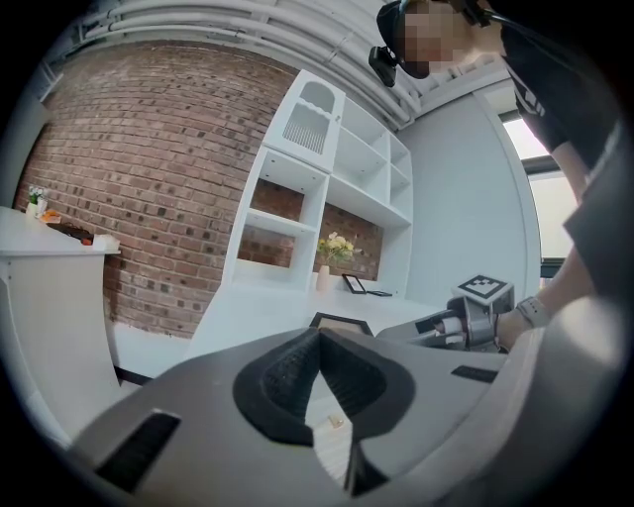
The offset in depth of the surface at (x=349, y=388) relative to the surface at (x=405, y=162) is -35.7 inches.
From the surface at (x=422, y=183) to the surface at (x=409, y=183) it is 14.1 inches.
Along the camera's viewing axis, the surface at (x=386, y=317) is 16.3 inches out.
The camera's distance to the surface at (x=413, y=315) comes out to 18.8 inches.
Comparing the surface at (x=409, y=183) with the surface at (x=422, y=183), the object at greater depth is the surface at (x=422, y=183).
